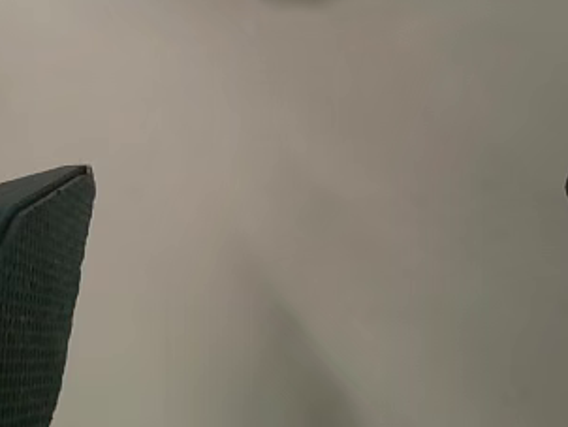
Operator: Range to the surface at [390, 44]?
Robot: 9.2 inches
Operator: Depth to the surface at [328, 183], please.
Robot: 7.8 inches
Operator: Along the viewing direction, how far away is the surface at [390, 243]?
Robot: 7.3 inches
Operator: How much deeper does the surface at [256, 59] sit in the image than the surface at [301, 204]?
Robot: 1.4 inches
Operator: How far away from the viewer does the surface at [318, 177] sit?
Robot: 7.9 inches
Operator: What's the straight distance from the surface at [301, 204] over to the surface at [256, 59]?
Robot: 2.4 inches
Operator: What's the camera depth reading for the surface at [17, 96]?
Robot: 8.9 inches
